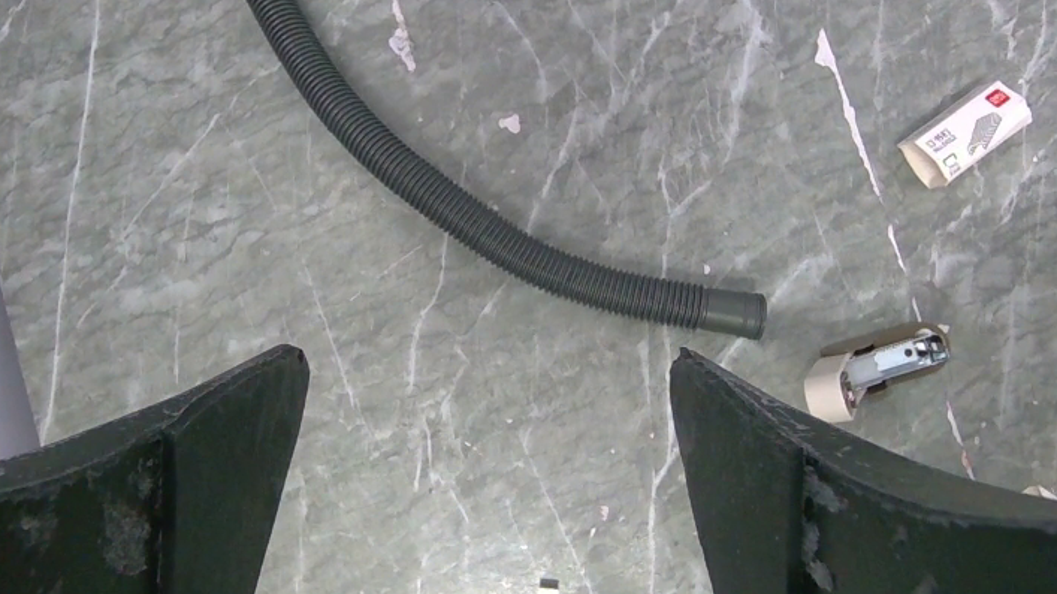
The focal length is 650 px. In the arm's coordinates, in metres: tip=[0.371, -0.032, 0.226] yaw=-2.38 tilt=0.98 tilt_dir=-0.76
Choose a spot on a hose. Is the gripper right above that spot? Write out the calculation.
Hose: pixel (651, 299)
Spot straight below the gripper: (530, 347)
Error right in the image ≈ 0.063 m
Error up in the image ≈ 0.026 m
Image right, in the arm's axes = (cos(yaw), sin(yaw)) = (cos(-2.38), sin(-2.38)) = (-0.724, -0.690)
Image up, in the arm's axes = (-sin(yaw), cos(yaw)) = (0.690, -0.724)
Move = error right · image right + error up · image up = 0.063 · (-0.724, -0.690) + 0.026 · (0.690, -0.724) = (-0.028, -0.062) m
New position = tip + move = (0.371, -0.032) + (-0.028, -0.062) = (0.343, -0.094) m
Distance to move = √((-0.028)² + (-0.062)²) = 0.068 m
Lined up (within 0.02 m)? 0.068 ≥ 0.02, so no
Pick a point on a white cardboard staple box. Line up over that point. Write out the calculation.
White cardboard staple box: pixel (947, 147)
Spot straight below the gripper: (530, 347)
Error right in the image ≈ 0.215 m
Error up in the image ≈ 0.105 m
Image right, in the arm's axes = (cos(yaw), sin(yaw)) = (cos(-2.38), sin(-2.38)) = (-0.724, -0.690)
Image up, in the arm's axes = (-sin(yaw), cos(yaw)) = (0.690, -0.724)
Move = error right · image right + error up · image up = 0.215 · (-0.724, -0.690) + 0.105 · (0.690, -0.724) = (-0.083, -0.224) m
New position = tip + move = (0.371, -0.032) + (-0.083, -0.224) = (0.288, -0.256) m
Distance to move = √((-0.083)² + (-0.224)²) = 0.239 m
Lined up already (within 0.02 m)? 0.239 ≥ 0.02, so no
